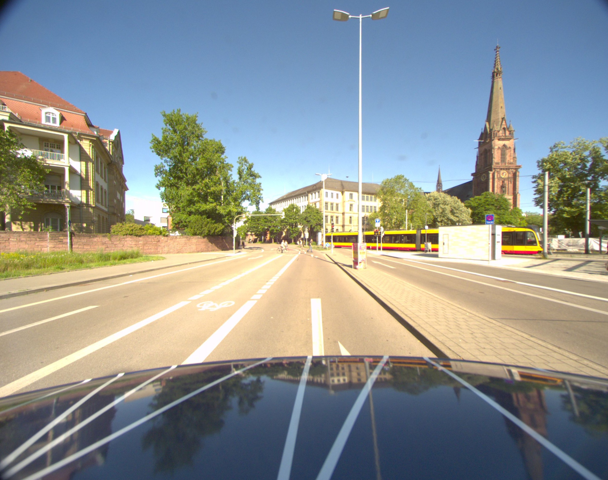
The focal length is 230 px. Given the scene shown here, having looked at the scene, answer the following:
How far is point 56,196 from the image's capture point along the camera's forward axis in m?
28.4

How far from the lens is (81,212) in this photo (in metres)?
30.3

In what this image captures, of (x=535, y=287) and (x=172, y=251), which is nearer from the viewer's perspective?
(x=535, y=287)

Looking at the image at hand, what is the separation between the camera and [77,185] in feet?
99.2

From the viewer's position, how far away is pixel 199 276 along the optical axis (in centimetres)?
1172

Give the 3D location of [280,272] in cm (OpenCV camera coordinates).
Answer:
(-126, 177, 1222)

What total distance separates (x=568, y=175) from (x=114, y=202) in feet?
283

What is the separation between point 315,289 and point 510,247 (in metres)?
27.9

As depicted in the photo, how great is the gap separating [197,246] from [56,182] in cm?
1866

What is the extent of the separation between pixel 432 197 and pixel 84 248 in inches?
2938

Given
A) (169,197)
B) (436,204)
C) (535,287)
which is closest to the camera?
(535,287)

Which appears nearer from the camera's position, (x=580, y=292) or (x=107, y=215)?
(x=580, y=292)

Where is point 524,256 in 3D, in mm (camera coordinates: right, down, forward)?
(20355, 1544, 20139)

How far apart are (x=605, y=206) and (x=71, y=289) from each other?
6251 centimetres

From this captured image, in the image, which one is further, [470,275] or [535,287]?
[470,275]

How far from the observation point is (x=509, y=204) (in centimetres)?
7786

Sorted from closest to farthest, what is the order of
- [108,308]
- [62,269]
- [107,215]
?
1. [108,308]
2. [62,269]
3. [107,215]

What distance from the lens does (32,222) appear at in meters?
28.0

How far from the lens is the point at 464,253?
59.2 ft

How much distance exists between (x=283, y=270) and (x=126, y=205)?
69.0 metres

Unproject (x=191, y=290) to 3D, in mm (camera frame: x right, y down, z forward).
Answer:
(-3987, 1823, 8154)

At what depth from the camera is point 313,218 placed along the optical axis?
225ft

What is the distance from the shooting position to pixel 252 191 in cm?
3509
